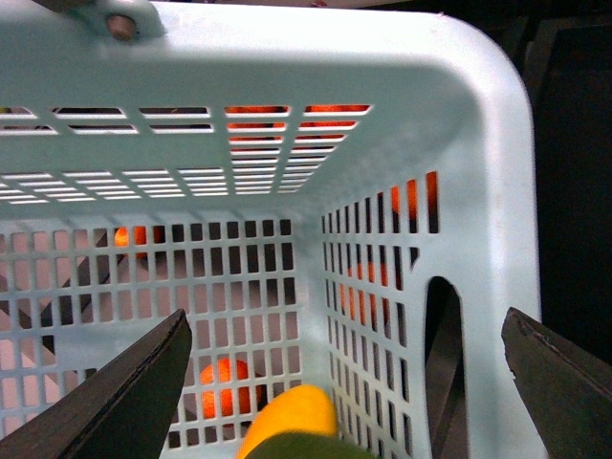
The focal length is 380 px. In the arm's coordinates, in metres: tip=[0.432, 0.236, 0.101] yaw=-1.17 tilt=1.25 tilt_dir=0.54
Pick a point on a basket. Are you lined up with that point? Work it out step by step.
Basket: at (478, 115)
Spot straight below the gripper: (424, 432)
Offset right in the picture: about 0.054 m
Offset up in the picture: about 0.067 m
Picture right, in the arm's axes = (cos(yaw), sin(yaw)) = (cos(-1.17), sin(-1.17)) = (0.390, -0.921)
Picture up, in the arm's axes = (-sin(yaw), cos(yaw)) = (0.921, 0.390)
Move = offset right * picture right + offset up * picture up = 0.054 * (0.390, -0.921) + 0.067 * (0.921, 0.390) = (0.083, -0.024) m
Target = tip + move = (0.432, 0.236) + (0.083, -0.024) = (0.515, 0.212) m
Distance to move = sqrt(0.083^2 + (-0.024)^2) = 0.086 m
Lined up (within 0.02 m)? 0.086 >= 0.02, so no
